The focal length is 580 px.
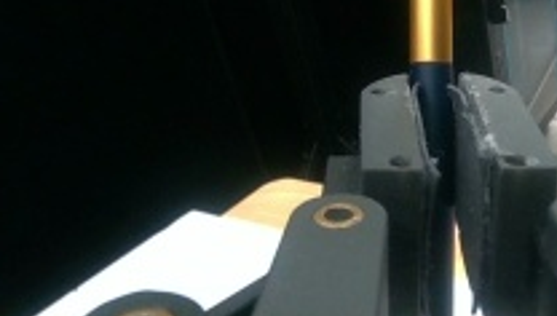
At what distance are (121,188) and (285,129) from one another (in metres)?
0.471

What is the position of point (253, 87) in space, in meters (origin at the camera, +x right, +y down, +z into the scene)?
(-0.056, -0.176, 1.479)

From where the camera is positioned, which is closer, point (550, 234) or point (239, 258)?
point (550, 234)

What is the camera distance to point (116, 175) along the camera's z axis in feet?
4.180

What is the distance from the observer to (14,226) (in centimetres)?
115.0

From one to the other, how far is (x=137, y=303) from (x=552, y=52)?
2.023 m

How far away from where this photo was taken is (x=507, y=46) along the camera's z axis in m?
1.499

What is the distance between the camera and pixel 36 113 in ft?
3.773

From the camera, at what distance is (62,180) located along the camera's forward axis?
1.201m

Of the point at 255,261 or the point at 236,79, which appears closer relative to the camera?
the point at 255,261

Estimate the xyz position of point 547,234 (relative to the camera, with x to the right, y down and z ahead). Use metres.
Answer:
(0.035, 0.010, 0.072)

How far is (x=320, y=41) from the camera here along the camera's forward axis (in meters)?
1.452

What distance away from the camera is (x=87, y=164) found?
4.037ft

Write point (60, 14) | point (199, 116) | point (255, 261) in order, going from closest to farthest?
point (255, 261) → point (60, 14) → point (199, 116)

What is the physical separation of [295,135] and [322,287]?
1.557m

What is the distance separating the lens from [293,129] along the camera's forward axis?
63.28 inches

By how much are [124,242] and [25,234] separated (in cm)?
19.9

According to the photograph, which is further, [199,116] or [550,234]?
[199,116]

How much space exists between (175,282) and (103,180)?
2.717ft

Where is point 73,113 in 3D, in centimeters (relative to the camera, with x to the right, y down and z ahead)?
(-37.8, -8.5, 119.8)

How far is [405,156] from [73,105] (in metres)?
1.186

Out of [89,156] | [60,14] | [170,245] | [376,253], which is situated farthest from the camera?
[89,156]

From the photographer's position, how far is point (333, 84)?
1.493 m
